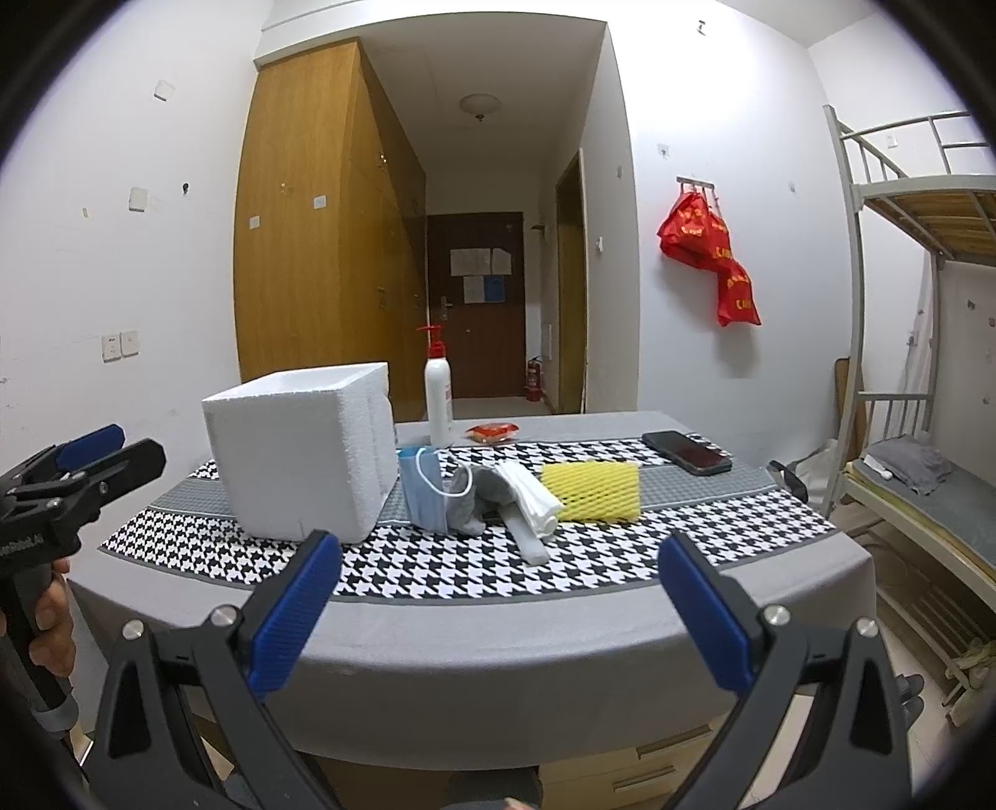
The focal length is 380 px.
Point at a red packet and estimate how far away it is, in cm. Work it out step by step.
Position in the image: (492, 430)
Endpoints: (466, 433), (515, 433)
Span in the image = 515 - 466 = 49 px
Actual span: about 8.7 cm
Distance from the camera = focal length * actual span / span in the image = 380 * 8.7 / 49 = 67.5 cm
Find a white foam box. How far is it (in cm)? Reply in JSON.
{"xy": [302, 458], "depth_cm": 34.0}
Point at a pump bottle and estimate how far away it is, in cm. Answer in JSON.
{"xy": [439, 399], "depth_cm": 60.2}
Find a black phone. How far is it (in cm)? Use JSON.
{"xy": [688, 451], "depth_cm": 54.0}
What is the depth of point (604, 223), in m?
1.747
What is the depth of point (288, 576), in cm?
8.2
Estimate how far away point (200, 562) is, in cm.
29.7
